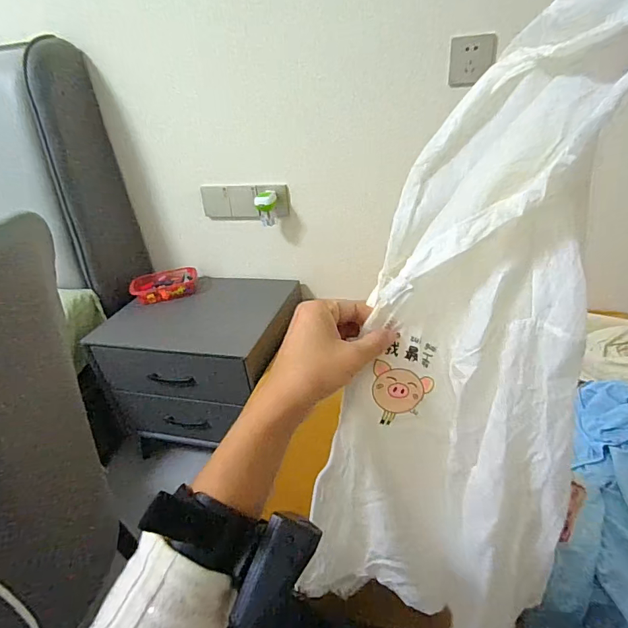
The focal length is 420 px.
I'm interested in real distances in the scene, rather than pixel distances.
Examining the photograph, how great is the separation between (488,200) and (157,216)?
3.946 ft

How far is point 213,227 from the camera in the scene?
1.376 metres

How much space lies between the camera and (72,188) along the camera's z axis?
1.088 m

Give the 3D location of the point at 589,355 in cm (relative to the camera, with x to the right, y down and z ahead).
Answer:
(52.1, 8.0, 78.8)

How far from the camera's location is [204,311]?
1262 millimetres

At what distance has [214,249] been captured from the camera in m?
1.394

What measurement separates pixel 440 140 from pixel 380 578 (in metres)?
0.477

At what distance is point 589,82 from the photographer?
0.277m

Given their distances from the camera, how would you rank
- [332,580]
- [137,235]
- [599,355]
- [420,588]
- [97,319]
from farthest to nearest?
[137,235] > [97,319] > [599,355] > [332,580] > [420,588]

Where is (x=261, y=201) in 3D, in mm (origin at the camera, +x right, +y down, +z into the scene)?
(-132, -281, 1074)

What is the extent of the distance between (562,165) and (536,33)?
10.1cm

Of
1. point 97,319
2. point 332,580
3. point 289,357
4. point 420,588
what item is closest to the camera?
point 289,357

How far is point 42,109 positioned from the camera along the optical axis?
3.310ft

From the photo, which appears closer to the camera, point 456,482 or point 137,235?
point 456,482

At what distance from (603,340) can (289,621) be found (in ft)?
2.373

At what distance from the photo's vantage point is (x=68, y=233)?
43.62 inches

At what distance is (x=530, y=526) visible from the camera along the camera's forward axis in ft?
1.205

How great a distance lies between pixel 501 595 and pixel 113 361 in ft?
3.348

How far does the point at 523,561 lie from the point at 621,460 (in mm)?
402

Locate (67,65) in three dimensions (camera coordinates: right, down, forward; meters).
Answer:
(-0.600, -0.603, 1.063)

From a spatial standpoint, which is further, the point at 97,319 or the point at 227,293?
the point at 227,293

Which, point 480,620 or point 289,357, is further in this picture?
point 480,620

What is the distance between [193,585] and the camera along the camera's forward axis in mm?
245
